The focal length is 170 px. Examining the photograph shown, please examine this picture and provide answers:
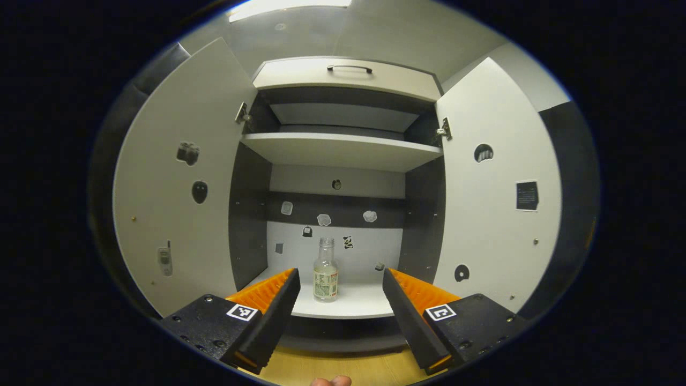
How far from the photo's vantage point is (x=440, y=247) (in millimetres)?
315

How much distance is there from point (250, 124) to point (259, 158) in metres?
0.137

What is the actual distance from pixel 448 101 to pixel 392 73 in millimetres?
168

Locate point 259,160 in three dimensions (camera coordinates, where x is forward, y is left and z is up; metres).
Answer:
(0.446, 0.242, 0.117)

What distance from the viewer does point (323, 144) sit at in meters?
0.355

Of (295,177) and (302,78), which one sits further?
(295,177)

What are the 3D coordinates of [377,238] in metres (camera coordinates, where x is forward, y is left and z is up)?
(0.560, -0.120, -0.166)

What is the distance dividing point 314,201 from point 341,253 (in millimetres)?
217

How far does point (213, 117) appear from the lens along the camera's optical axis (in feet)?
0.657

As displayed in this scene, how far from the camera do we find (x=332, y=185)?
569mm

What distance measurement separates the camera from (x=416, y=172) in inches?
19.15

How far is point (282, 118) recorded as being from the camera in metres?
0.504

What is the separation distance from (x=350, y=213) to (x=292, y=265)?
11.67 inches

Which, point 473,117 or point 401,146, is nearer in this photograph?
point 473,117

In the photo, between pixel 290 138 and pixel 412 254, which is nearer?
pixel 290 138

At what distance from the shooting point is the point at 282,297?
3.67 inches

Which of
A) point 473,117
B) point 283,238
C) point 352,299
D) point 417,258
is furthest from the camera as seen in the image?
point 283,238

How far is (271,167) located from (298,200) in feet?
0.541

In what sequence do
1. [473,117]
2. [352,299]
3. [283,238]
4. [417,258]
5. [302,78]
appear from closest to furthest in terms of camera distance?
[473,117], [302,78], [352,299], [417,258], [283,238]

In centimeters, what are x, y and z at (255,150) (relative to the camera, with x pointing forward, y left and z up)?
(40.1, 23.0, 13.5)

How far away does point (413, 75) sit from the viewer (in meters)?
0.329

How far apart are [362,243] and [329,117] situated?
1.592 feet

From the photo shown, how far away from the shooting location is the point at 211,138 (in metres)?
0.213
